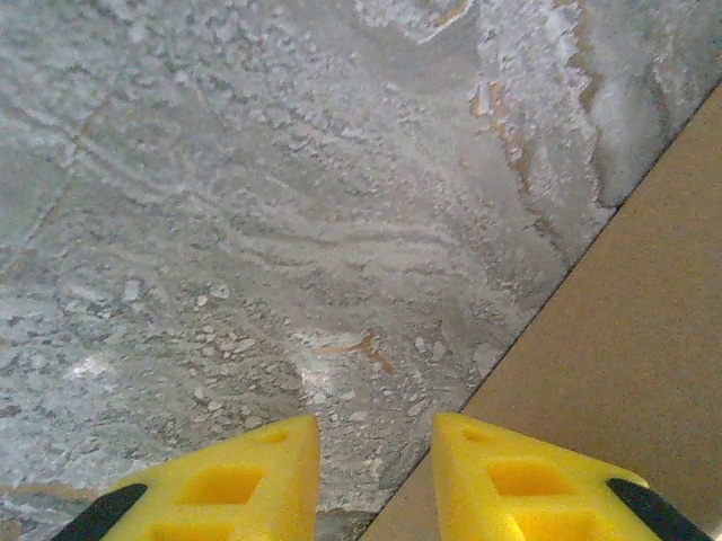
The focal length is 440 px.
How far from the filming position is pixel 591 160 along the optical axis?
9.5 centimetres

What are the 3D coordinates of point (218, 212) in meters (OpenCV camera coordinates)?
(-0.024, -0.009, 0.071)

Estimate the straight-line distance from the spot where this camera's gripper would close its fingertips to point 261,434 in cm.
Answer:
2.5

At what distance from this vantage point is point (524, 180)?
9.1 centimetres

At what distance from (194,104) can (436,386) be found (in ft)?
0.266

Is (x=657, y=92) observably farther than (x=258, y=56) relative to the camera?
Yes

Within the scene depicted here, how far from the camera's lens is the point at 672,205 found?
9.4cm

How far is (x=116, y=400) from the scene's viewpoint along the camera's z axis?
0.079m

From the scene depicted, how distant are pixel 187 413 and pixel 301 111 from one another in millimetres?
60

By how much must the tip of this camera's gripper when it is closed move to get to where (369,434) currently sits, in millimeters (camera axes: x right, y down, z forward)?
(-1, 5, 15)

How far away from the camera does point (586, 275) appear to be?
4.08 inches

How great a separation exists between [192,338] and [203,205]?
0.98 inches

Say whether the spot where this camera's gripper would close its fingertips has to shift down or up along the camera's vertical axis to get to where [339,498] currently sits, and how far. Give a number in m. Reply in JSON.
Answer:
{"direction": "down", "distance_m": 0.024}

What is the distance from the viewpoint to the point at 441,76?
0.074 metres

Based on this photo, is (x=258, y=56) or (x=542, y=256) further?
(x=542, y=256)

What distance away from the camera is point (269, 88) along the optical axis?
2.57 inches

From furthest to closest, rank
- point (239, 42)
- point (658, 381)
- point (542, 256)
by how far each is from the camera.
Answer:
point (542, 256), point (658, 381), point (239, 42)

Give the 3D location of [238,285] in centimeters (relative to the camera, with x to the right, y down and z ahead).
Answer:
(-2.2, 0.3, 7.8)

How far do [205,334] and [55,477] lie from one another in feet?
0.129

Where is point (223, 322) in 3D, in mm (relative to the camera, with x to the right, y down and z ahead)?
(-26, 9, 80)

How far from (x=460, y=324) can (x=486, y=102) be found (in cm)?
4.8

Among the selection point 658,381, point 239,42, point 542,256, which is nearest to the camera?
point 239,42

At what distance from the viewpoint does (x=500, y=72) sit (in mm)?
78

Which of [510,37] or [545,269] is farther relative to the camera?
[545,269]

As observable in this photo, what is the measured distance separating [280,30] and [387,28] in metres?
0.017

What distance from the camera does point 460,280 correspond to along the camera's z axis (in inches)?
3.79

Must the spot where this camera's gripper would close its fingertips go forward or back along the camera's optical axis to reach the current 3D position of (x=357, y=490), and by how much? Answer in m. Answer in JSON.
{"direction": "forward", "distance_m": 0.023}
